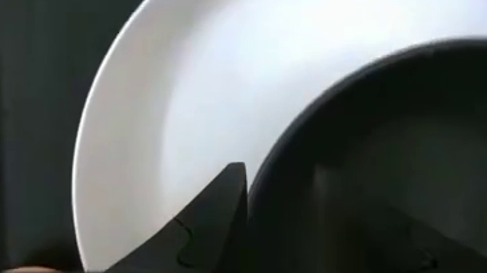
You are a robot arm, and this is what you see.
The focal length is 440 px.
<question>From where this photo was taken, how far away is the plate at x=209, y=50, in cm? Return JSON.</question>
<answer>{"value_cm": 22.5}</answer>
<question>From the wrist camera's point of view, how high or low is the plate relative to the gripper's aim, in cm? Return JSON. Count down as positive.</question>
<answer>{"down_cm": -0.6}</answer>
<question>What's the left-right separation from the fingertips to the plate, in cm? Return JSON. Use signs: + is right.</question>
<answer>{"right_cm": -2.7}</answer>
